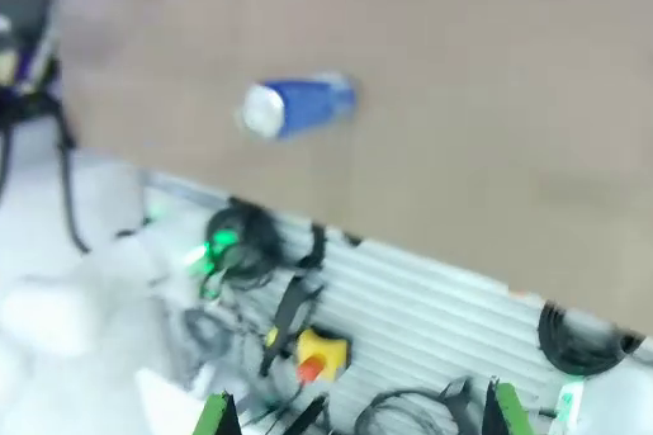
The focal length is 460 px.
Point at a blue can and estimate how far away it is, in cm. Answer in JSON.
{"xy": [294, 105], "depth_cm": 36.4}
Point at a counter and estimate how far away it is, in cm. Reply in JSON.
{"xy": [511, 109], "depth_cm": 39.6}
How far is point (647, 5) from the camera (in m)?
0.30
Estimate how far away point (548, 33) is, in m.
0.35
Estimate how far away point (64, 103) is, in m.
0.68
